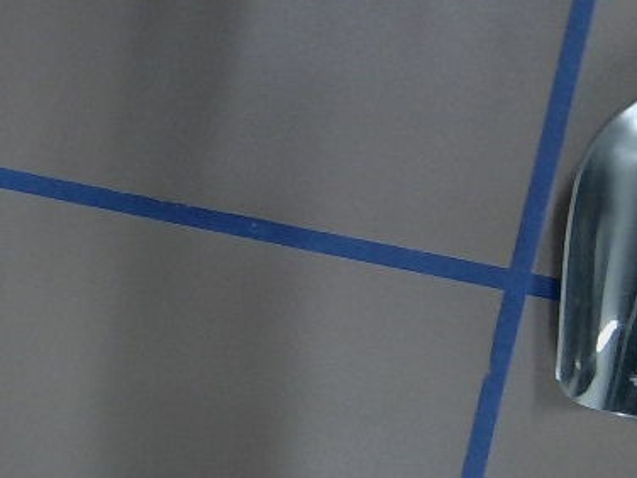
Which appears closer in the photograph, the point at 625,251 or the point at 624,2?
the point at 625,251

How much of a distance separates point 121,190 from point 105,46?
2.71 inches

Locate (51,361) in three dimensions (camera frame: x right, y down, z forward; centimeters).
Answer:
(-13.0, 6.0, 37.0)

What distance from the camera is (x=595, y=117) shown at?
36.5cm

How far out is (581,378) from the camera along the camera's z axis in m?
0.344

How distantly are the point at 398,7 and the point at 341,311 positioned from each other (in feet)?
0.464

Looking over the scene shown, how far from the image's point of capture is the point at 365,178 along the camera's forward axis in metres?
0.367

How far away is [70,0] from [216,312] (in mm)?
165

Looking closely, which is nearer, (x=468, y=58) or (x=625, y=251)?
(x=625, y=251)

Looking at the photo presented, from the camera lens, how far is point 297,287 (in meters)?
0.367

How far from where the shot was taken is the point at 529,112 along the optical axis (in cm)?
36.6

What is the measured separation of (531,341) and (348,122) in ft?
0.427

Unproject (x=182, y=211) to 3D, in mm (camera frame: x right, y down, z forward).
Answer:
(-65, -13, 369)

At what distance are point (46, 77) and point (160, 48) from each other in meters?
0.057

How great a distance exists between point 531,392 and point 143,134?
0.216m

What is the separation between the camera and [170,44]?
0.370m

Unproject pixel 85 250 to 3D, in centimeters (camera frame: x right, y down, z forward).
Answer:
(-11.2, 0.5, 37.0)

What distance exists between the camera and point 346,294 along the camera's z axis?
14.44 inches

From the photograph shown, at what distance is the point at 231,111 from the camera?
369mm

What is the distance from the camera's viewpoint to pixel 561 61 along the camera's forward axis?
0.365 metres

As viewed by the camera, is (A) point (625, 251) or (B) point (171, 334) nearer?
(A) point (625, 251)
